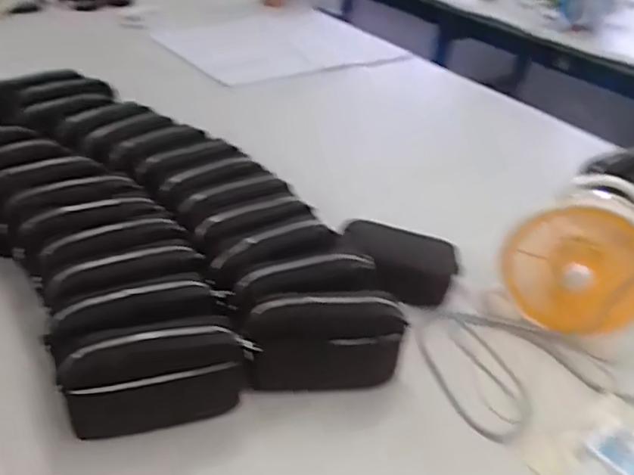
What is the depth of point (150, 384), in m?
0.654
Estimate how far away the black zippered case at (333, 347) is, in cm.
74.1
